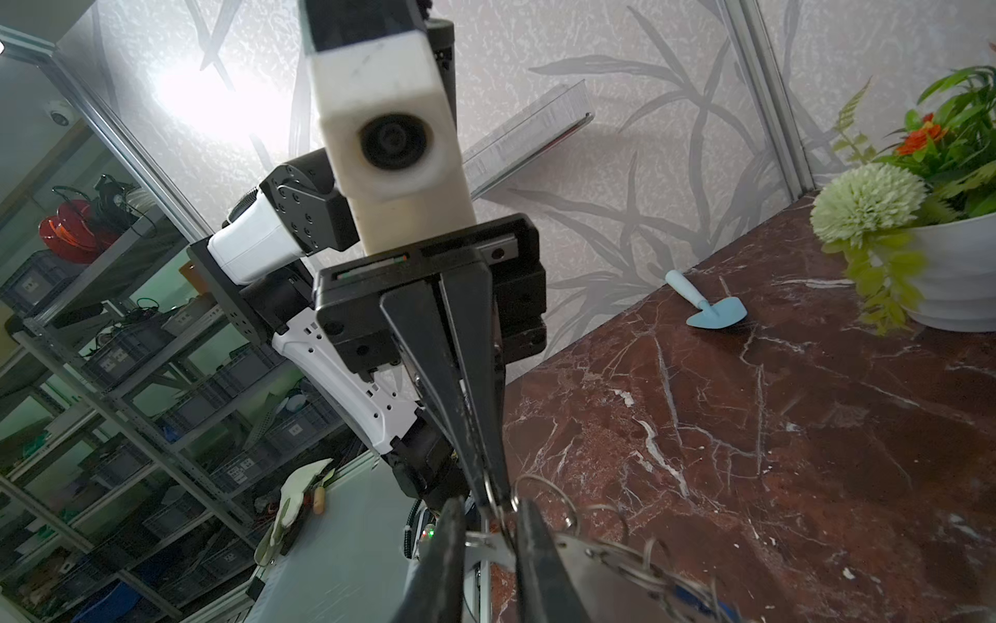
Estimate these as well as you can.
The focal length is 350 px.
How much higher or lower than the tool line is the potted plant at (880, 221), as seen by the wrist camera in mm?
Up: 25 millimetres.
How far does the hand need to go straight ahead to be even with the potted plant at (880, 221) in mm?
~211 millimetres.
teleop check: sideways distance from claw to the potted plant at (880, 221) in mm?
Right: 313 millimetres.
